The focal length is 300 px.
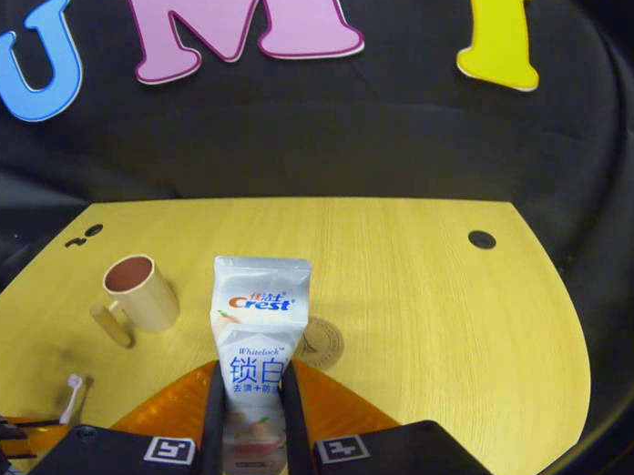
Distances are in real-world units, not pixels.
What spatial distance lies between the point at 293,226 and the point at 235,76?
31.9cm

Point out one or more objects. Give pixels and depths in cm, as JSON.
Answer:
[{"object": "desktop", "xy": [423, 320], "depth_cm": 36.4}]

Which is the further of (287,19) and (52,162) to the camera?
(52,162)

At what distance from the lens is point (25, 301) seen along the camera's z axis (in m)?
0.368

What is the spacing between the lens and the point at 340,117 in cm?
45.0

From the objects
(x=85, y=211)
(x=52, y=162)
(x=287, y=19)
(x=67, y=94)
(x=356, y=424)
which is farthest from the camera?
(x=85, y=211)

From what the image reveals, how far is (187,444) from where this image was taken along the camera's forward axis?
0.194 feet

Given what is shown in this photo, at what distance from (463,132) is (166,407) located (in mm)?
567

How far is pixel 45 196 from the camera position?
55.3 cm

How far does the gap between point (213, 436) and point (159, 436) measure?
0.72 inches

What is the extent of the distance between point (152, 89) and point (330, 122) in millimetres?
311

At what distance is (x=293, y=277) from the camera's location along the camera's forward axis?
0.125 metres

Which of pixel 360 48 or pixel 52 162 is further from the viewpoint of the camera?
pixel 52 162

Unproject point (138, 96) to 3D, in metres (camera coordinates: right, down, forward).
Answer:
(-0.296, -0.289, 0.388)

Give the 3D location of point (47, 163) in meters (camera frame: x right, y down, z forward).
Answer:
(-0.648, -0.218, 0.474)

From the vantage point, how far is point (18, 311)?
342mm

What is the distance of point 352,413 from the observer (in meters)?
0.093

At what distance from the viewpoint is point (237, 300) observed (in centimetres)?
11.7
